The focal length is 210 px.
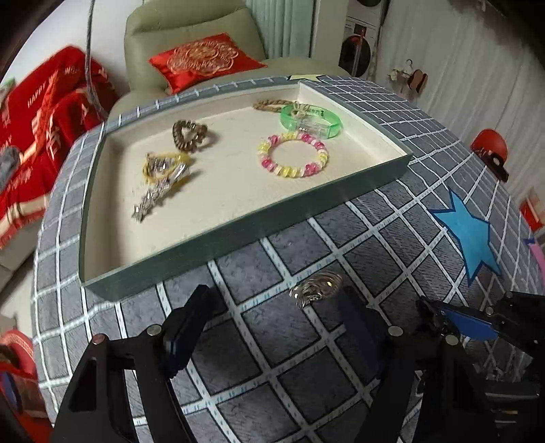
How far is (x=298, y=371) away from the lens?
3.87 inches

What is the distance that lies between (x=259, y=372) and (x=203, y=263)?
0.076 meters

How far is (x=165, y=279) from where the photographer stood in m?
0.122

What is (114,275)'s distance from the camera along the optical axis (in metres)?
0.091

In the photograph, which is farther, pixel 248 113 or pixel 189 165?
pixel 248 113

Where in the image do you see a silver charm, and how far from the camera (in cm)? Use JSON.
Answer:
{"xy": [164, 165], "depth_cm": 17.2}

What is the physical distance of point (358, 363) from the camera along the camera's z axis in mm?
100

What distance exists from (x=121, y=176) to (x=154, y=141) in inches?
2.47

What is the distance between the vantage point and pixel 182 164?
0.158m

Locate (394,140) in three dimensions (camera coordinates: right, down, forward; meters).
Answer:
(0.126, -0.097, 0.179)

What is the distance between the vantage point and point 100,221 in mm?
132

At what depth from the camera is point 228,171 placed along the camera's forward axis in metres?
0.176

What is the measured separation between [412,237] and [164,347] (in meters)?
0.187

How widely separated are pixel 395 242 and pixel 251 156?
0.149 m

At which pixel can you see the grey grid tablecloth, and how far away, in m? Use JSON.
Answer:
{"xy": [307, 375], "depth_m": 0.097}

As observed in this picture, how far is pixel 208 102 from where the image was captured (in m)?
0.227

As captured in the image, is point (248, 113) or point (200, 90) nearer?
point (248, 113)

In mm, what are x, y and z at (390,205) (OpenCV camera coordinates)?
(105, -25, 169)

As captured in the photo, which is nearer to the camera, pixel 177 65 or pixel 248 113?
pixel 248 113
